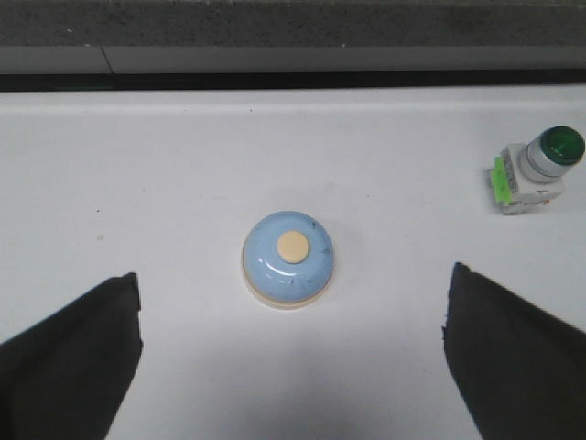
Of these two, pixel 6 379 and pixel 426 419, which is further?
pixel 426 419

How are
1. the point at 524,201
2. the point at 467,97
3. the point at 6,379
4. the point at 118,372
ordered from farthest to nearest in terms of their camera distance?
the point at 467,97 > the point at 524,201 > the point at 118,372 > the point at 6,379

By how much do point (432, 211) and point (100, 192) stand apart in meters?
0.24

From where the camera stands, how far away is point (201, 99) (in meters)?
0.35

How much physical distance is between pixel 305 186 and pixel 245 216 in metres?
0.05

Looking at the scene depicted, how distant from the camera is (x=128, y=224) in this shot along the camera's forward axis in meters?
0.31

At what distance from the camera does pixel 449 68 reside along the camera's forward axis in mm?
367

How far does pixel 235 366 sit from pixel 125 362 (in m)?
0.20

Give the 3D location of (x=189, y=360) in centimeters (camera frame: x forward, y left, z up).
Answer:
(28.2, 6.5, -10.0)

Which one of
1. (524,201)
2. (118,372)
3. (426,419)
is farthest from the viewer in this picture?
(524,201)

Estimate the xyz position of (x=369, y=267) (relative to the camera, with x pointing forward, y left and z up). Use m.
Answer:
(0.313, -0.053, -0.047)

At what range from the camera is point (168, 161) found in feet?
1.08

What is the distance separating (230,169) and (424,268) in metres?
0.16

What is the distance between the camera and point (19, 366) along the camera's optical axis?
6.7 centimetres

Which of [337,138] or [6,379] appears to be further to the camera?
[337,138]

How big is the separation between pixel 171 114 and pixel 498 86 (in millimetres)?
270

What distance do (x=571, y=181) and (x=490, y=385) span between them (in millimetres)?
323

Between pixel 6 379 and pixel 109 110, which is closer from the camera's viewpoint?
pixel 6 379

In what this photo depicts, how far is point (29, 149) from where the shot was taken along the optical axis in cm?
32.5

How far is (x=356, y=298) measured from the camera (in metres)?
0.30

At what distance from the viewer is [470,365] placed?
93 mm

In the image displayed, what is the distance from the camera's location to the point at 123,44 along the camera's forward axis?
293 millimetres

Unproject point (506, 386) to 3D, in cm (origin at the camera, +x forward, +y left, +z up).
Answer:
(8.2, -3.8, -3.4)
